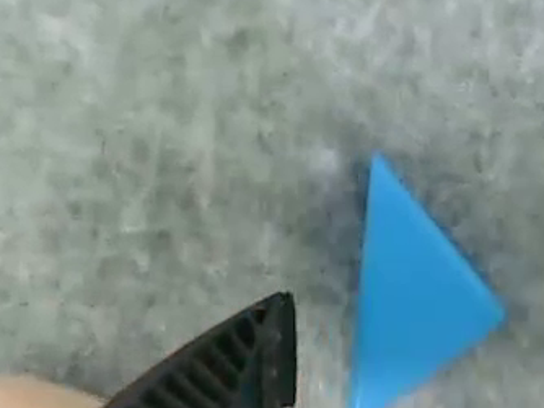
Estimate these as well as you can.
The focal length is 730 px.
1. Tell me how far into the scene the light blue triangle at (416, 291) sits, measured from the camera.
12.1 cm.
2. Depth reading at the spot at (355, 407)?
12.7 cm.
3. How far from the camera would you say the spot at (502, 369) is?
12.8 cm.
4. Now find how far the spot at (411, 358) is from the spot at (189, 193).
4.8 cm.
5. Distance of the spot at (370, 93) from the lens?
12.5 cm.
